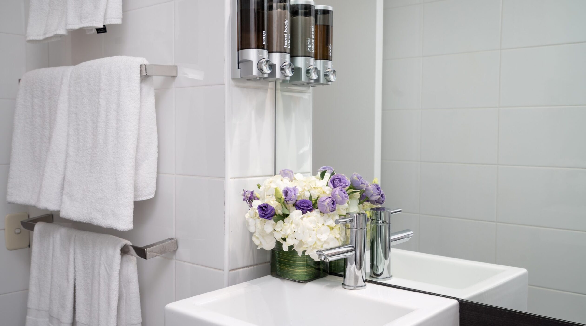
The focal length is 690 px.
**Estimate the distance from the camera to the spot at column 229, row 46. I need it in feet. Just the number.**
4.2

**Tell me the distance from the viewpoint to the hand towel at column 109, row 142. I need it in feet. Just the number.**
4.4

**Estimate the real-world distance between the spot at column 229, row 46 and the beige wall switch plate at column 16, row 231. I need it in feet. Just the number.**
2.6

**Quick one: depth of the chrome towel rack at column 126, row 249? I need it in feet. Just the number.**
4.5

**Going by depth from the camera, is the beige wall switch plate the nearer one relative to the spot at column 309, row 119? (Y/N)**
N

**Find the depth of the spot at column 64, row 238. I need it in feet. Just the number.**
4.9

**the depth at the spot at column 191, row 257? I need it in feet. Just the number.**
4.4

